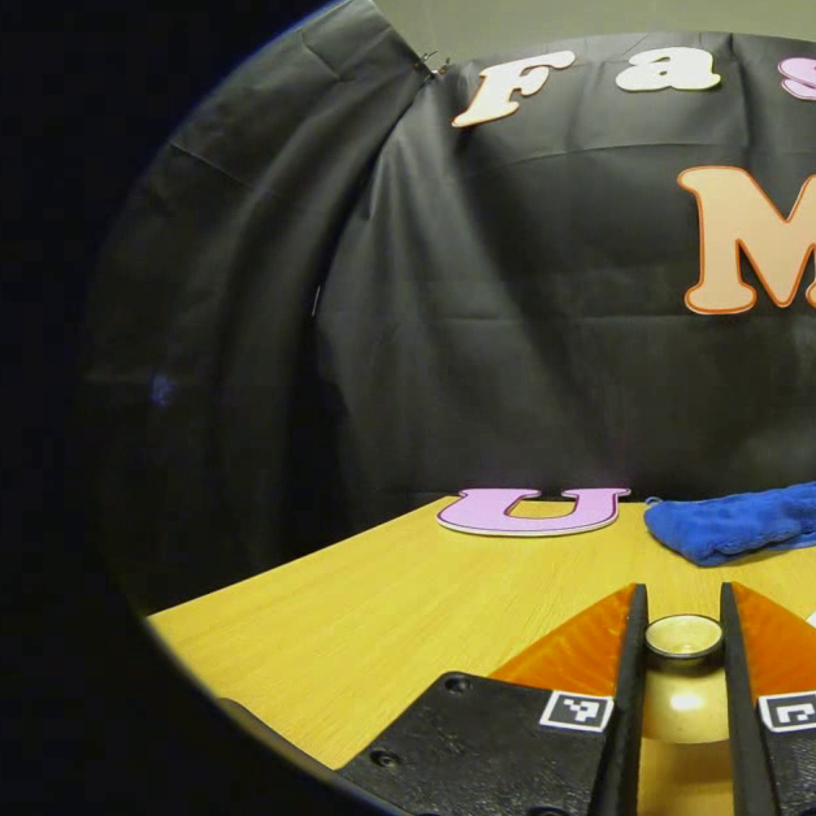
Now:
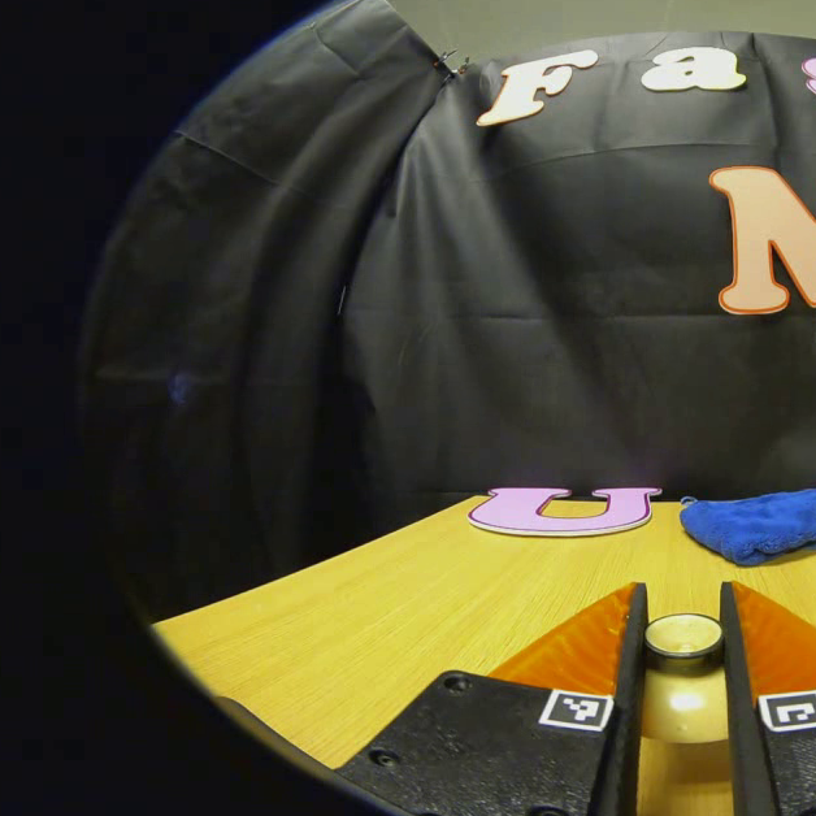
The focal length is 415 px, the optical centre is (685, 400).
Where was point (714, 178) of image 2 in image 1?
[682, 178]
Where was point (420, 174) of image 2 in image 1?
[395, 176]
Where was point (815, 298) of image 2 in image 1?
[782, 297]
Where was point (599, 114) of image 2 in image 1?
[572, 115]
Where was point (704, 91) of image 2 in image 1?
[678, 91]
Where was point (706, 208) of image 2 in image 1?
[674, 208]
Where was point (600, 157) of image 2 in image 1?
[572, 158]
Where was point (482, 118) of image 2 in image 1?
[457, 119]
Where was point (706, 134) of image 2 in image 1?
[677, 134]
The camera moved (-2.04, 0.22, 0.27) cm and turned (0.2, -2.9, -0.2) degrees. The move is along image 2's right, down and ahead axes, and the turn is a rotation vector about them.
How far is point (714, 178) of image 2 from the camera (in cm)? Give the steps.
Match in image 1: (682, 178)
Lens distortion: too large to triangulate
Estimated depth ≈ 66.0 cm
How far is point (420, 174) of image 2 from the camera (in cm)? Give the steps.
Match in image 1: (395, 176)
Lens distortion: too large to triangulate
Estimated depth ≈ 59.9 cm
